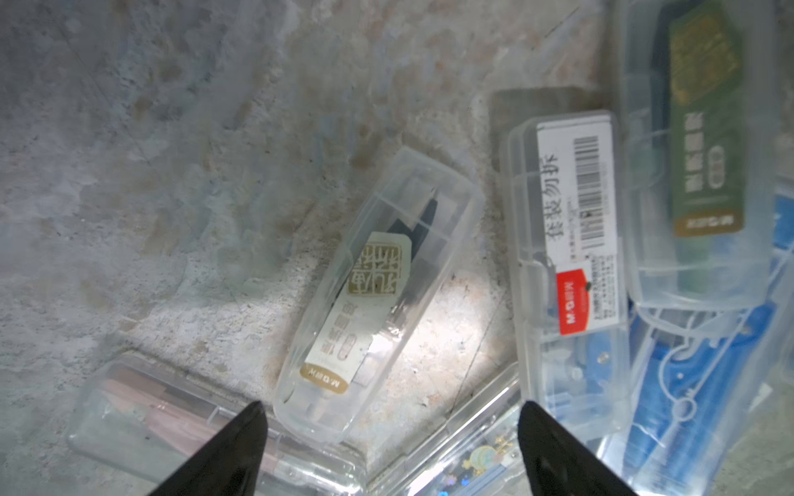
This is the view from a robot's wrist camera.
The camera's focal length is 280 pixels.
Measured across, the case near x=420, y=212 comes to 50 mm.
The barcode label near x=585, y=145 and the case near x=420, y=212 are 67 mm apart.
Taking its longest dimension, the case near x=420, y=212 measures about 149 mm.
